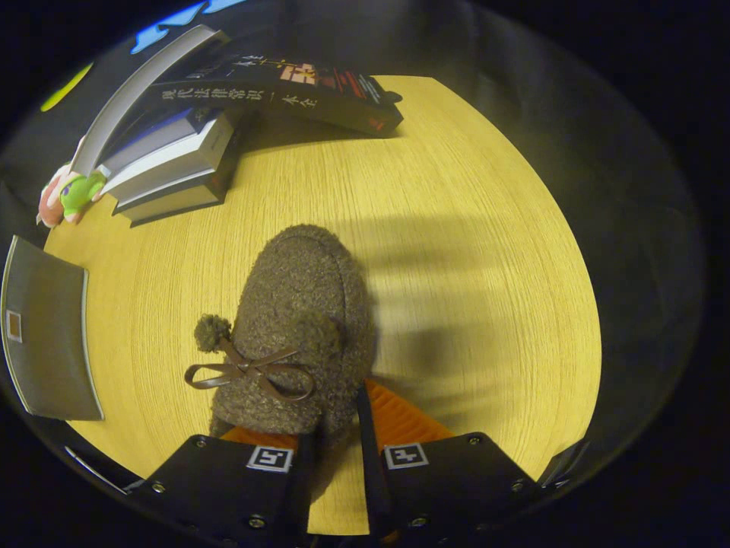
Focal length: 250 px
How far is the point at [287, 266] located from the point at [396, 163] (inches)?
Approx. 7.2 in.

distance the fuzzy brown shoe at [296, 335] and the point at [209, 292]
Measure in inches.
Approx. 5.2 in.

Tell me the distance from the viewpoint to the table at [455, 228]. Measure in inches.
Approx. 8.1 in.

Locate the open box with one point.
I don't see the open box anywhere in the frame.

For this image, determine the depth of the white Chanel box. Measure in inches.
This image doesn't seem to have a white Chanel box in it.

